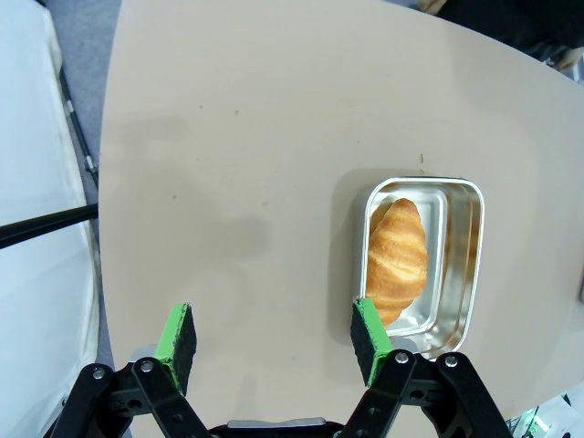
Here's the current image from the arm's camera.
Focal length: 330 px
depth at the spot at pixel (x=328, y=298) - 326 millimeters
measured depth of the spot at pixel (x=6, y=241) - 481 millimeters
the spot at pixel (x=75, y=178) depth (from camera) - 1007 millimeters
dist the spot at pixel (x=22, y=284) to the spot at pixel (x=75, y=178) - 431 millimeters
the spot at pixel (x=22, y=284) vs the spot at pixel (x=545, y=367) closest - the spot at pixel (x=545, y=367)
